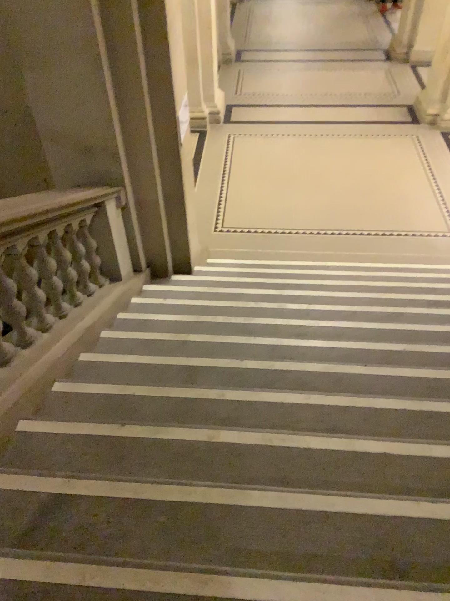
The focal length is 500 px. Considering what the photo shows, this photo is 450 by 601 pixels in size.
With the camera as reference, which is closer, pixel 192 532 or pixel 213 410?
pixel 192 532

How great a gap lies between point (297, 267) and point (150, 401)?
8.84ft

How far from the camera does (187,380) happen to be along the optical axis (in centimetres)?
255

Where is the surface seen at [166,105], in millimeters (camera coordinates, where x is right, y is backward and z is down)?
(-408, -3510, -1334)

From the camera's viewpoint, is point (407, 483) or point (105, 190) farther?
point (105, 190)

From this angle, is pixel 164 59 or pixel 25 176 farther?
pixel 25 176

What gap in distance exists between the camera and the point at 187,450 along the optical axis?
1.96m

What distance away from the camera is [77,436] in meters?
2.03

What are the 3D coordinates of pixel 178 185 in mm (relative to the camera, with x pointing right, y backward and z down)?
(-371, -4008, -878)

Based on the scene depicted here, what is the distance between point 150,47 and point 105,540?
9.44ft

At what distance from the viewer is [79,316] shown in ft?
9.71

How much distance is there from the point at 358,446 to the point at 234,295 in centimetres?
209

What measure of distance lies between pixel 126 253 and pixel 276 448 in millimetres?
2339

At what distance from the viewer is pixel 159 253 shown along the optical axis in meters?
4.27

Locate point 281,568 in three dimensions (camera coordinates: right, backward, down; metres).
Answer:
(0.16, -1.39, 0.77)

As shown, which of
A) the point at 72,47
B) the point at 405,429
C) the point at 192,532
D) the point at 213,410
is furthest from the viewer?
the point at 72,47

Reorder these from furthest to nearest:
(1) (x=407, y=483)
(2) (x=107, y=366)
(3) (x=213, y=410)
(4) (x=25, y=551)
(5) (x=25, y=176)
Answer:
(5) (x=25, y=176) → (2) (x=107, y=366) → (3) (x=213, y=410) → (1) (x=407, y=483) → (4) (x=25, y=551)

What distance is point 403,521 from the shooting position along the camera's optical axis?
1.58m

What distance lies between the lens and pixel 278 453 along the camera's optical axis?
194 centimetres

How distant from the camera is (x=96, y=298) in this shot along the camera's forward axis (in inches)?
130

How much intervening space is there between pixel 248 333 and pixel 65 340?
1145 mm

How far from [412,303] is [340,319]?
0.67 meters

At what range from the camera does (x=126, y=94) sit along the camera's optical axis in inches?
131
